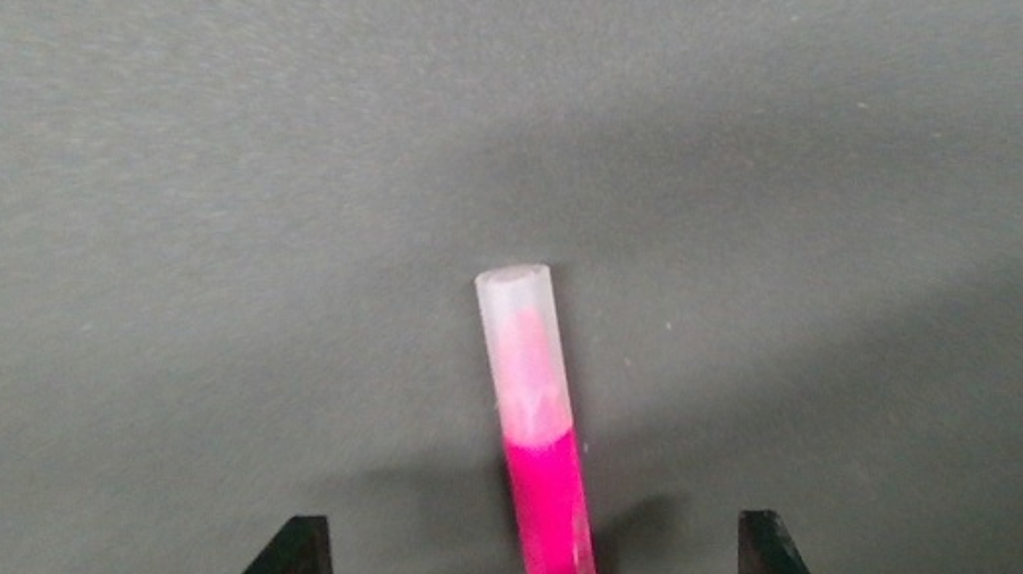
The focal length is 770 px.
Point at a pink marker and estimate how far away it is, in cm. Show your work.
Position in the image: (515, 295)
Endpoints: (517, 514), (585, 503)
Apparent span = √((585 - 517)² + (514 - 503)²) = 69 px
Actual span ≈ 1.5 cm
Depth = focal length · actual span / apparent span = 770 · 1.5 / 69 = 16.7 cm
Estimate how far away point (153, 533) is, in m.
0.176
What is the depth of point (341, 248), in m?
0.163
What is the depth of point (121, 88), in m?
0.154
